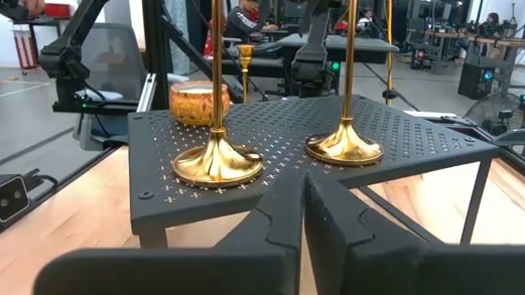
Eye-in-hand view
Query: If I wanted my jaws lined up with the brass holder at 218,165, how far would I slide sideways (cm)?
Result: Something like 4.8 centimeters to the left.
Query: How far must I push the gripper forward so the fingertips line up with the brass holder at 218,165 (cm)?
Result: The brass holder at 218,165 is 10.7 centimeters ahead.
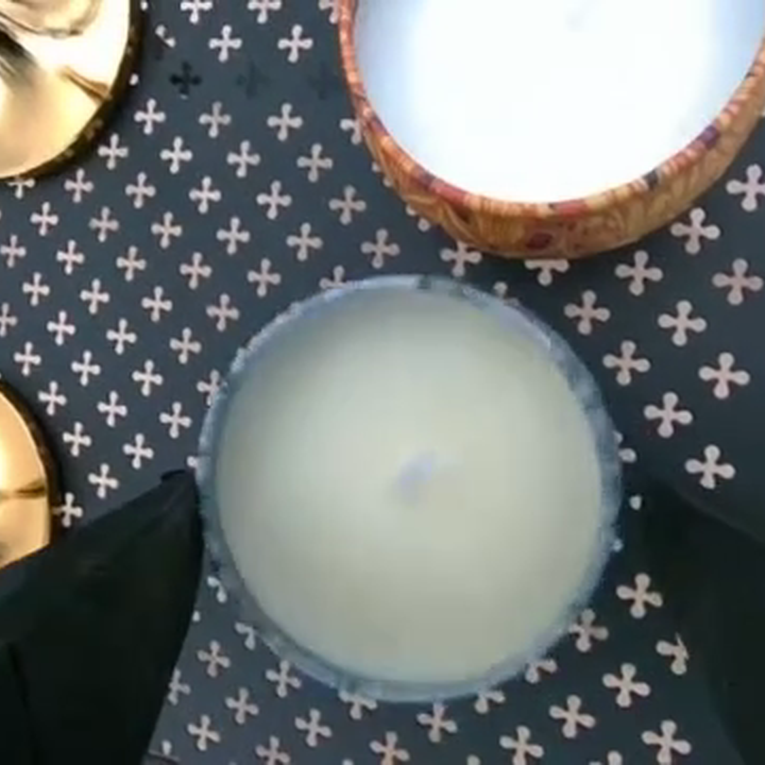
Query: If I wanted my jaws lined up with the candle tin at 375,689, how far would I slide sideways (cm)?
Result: Something like 0.9 centimeters to the left.
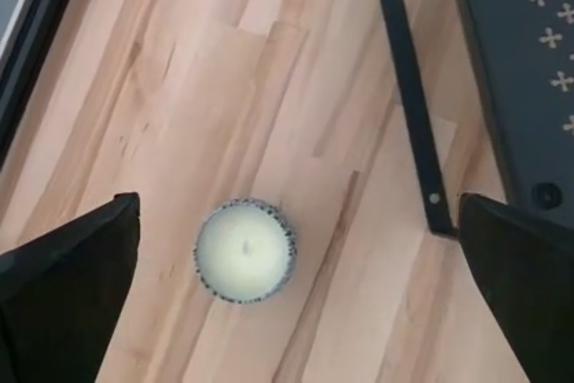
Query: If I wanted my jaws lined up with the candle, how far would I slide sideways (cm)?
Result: Something like 2.3 centimeters to the left.
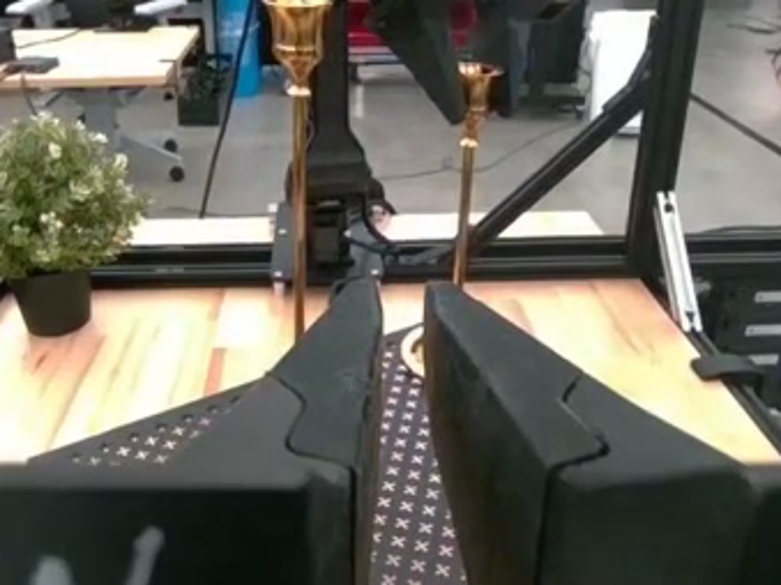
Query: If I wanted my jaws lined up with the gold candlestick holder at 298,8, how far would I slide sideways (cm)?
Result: Something like 2.8 centimeters to the left.
